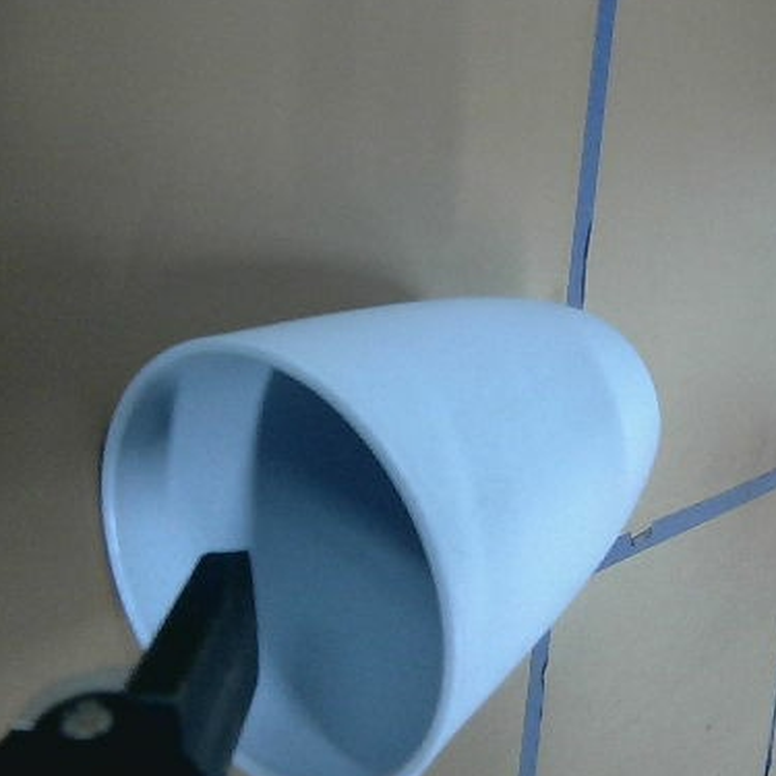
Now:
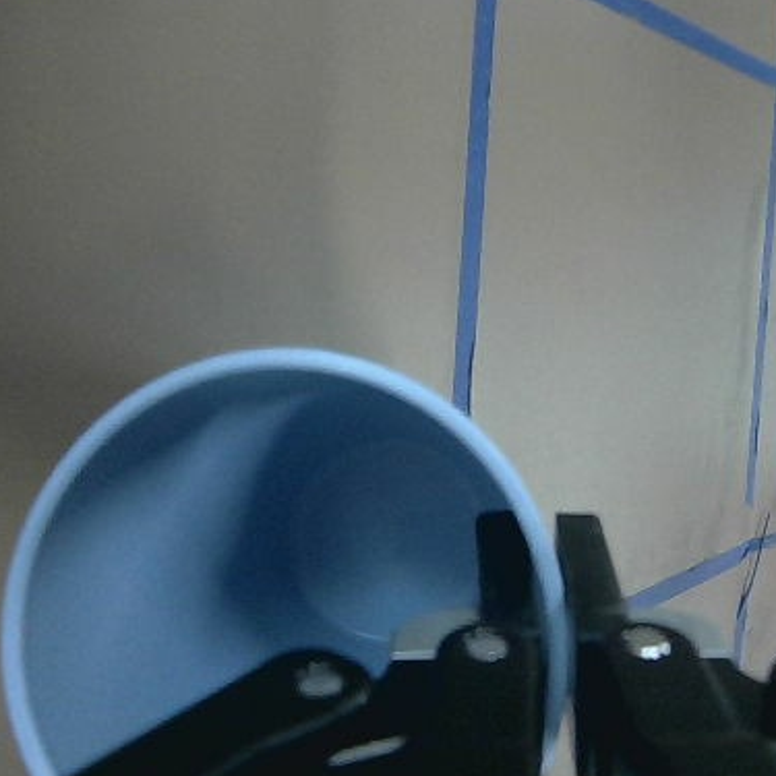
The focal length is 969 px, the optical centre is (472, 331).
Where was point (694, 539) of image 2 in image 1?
[767, 447]
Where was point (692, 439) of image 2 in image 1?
[772, 347]
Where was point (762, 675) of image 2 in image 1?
out of view
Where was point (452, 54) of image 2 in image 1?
out of view
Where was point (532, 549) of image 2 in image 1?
moved
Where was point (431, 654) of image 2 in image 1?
on the gripper
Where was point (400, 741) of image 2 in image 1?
on the gripper
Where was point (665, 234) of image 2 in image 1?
[763, 134]
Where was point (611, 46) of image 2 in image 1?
out of view
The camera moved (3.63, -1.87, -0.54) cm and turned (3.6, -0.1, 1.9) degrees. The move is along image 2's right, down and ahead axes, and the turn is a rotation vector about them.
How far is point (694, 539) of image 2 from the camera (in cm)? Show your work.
Same point in image 1: (767, 447)
Lens distortion: small
Corrected for the turn = (767, 447) rotated by (-3.6, 0.1, -1.9) degrees = (776, 499)
Shift in x = 776 - 694 = 82 px
Pixels from centre = 776 - 472 = 304 px
Depth = (focal length × move right - pixels from centre × move ahead) / shift = (969 × 3.63 - 304 × (-0.54)) / 82 = (3517.47 - (-164.16)) / 82 = 3681.63 / 82 = 44.9 cm
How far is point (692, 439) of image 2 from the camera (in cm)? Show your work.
Same point in image 1: (772, 347)
Lens distortion: small
Corrected for the turn = (772, 347) rotated by (-3.6, 0.1, -1.9) degrees = (776, 398)
Shift in x = 776 - 692 = 84 px
Pixels from centre = 776 - 472 = 304 px
Depth = (focal length × move right - pixels from centre × move ahead) / shift = (969 × 3.63 - 304 × (-0.54)) / 84 = (3517.47 - (-164.16)) / 84 = 3681.63 / 84 = 43.8 cm
